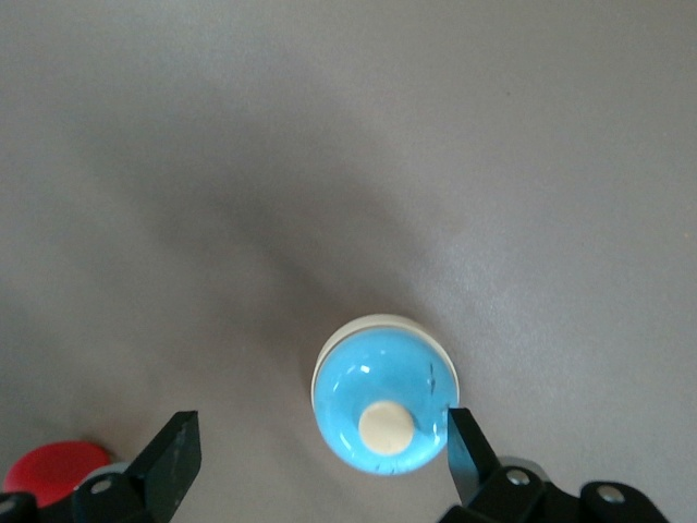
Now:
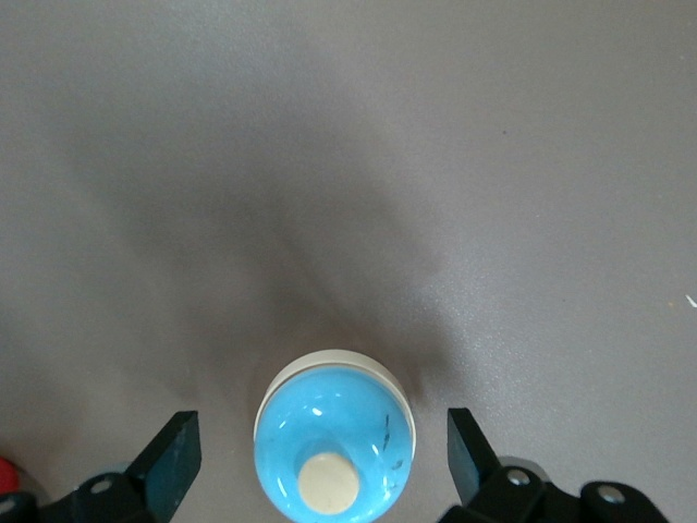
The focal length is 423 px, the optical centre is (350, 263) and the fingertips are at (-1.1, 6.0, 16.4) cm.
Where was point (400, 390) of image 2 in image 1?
[438, 342]
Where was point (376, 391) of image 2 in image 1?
[416, 345]
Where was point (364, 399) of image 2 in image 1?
[407, 353]
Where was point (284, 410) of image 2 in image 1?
[336, 372]
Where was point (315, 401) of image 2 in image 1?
[362, 360]
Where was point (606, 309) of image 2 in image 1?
[624, 248]
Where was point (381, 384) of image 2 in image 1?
[420, 338]
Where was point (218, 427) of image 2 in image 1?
[278, 396]
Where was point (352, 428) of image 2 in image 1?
[400, 378]
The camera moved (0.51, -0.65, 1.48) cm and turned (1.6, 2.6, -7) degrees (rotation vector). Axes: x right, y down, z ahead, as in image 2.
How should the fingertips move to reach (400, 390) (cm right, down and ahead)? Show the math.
Match in image 1: (438, 342)
Lens distortion: small
Corrected for the turn = (438, 342) rotated by (-1.6, -2.6, 7) degrees = (408, 363)
Parallax in y = 363 - 390 = -27 px
Pixels from centre = 363 - 263 = 100 px
Depth = (focal length · move down - pixels from centre · move ahead) / parallax = (423 · (-0.65) - 100 · 1.48) / (-27) = (-274.95 - 148) / (-27) = -422.95 / (-27) = 15.7 cm
Right of the camera = (x - centre x) · depth / focal length = (400 - 350) · 15.7 / 423 = 1.9 cm
Down from the camera = (y - centre y) · depth / focal length = (390 - 263) · 15.7 / 423 = 4.7 cm
Offset = (right, down, depth) - fingertips = (1.9, 4.7, 15.7) - (-1.1, 6.0, 16.4) = (3.0, -1.3, -0.7) cm
Between the fingers? maybe
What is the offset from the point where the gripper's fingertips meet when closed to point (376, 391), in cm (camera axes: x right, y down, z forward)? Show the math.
Match in image 1: (416, 345)
Lens distortion: small
Corrected for the turn = (416, 345) rotated by (-1.6, -2.6, 7) degrees = (386, 363)
Parallax in y = 363 - 391 = -28 px
Pixels from centre = 363 - 263 = 100 px
Depth = (focal length · move down - pixels from centre · move ahead) / parallax = (423 · (-0.65) - 100 · 1.48) / (-28) = (-274.95 - 148) / (-28) = -422.95 / (-28) = 15.1 cm
Right of the camera = (x - centre x) · depth / focal length = (376 - 350) · 15.1 / 423 = 0.9 cm
Down from the camera = (y - centre y) · depth / focal length = (391 - 263) · 15.1 / 423 = 4.6 cm
Offset = (right, down, depth) - fingertips = (0.9, 4.6, 15.1) - (-1.1, 6.0, 16.4) = (2.0, -1.4, -1.3) cm
Between the fingers? maybe
